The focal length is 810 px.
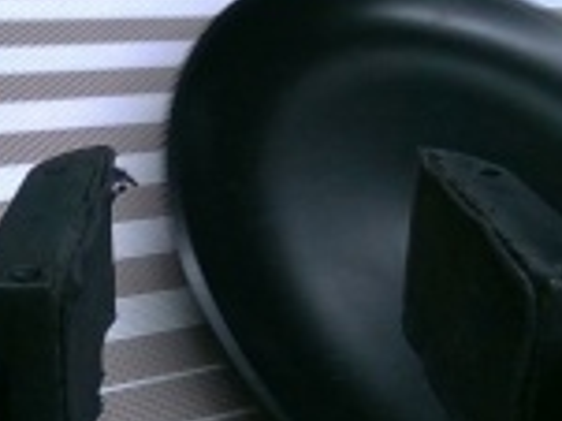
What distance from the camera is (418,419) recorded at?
0.209m

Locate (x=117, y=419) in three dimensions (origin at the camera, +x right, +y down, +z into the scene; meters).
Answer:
(-0.039, 0.049, 0.188)

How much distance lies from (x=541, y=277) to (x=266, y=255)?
0.472ft

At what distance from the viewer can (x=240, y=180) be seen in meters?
0.226

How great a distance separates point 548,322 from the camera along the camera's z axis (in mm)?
76

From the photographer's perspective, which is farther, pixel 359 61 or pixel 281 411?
pixel 359 61

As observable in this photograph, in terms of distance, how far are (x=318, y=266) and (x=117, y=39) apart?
0.100 m

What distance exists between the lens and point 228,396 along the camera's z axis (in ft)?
0.661

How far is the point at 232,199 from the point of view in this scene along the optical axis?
8.65 inches

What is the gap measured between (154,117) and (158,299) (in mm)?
63

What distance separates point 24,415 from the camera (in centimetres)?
7.5

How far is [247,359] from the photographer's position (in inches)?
7.10

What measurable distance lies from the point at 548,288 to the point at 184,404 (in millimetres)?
135

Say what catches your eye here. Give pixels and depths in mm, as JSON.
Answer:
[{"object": "black plate", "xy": [448, 102], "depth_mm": 279}]

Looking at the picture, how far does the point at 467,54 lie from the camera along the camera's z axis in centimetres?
29.0

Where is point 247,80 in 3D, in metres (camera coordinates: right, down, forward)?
(-0.011, -0.039, 0.242)
